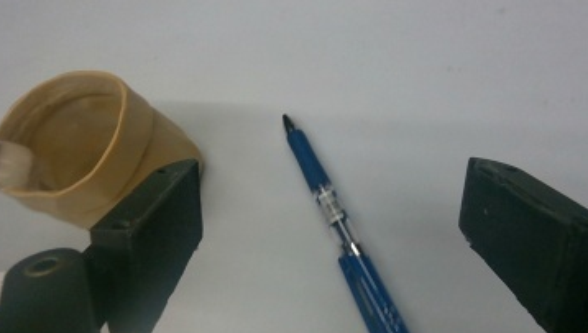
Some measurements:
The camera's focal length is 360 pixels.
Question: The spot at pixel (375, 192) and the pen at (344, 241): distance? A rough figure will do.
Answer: 3 cm

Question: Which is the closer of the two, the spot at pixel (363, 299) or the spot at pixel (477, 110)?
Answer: the spot at pixel (363, 299)

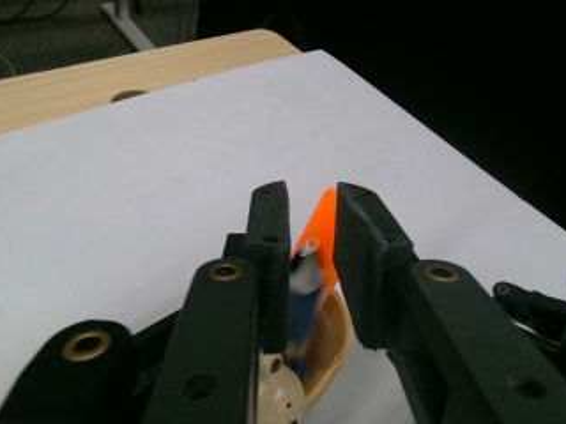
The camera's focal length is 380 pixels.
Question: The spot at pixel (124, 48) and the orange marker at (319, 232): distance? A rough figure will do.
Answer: 157 cm

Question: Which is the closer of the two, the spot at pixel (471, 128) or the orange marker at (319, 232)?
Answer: the orange marker at (319, 232)

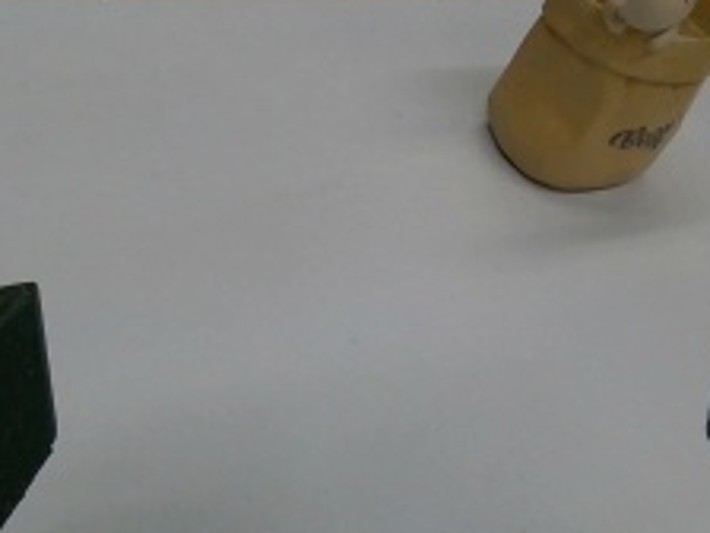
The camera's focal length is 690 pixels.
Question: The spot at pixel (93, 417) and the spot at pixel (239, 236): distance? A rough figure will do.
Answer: 9 cm

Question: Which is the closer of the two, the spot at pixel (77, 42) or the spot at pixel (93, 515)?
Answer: the spot at pixel (93, 515)

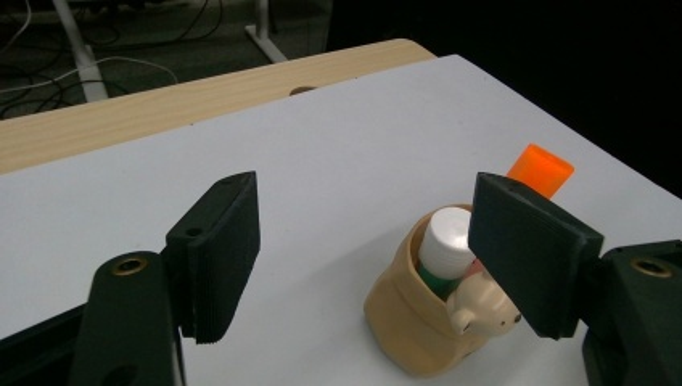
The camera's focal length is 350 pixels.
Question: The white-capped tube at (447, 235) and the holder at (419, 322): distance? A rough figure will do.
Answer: 5 cm

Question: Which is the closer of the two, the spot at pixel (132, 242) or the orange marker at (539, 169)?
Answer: the orange marker at (539, 169)

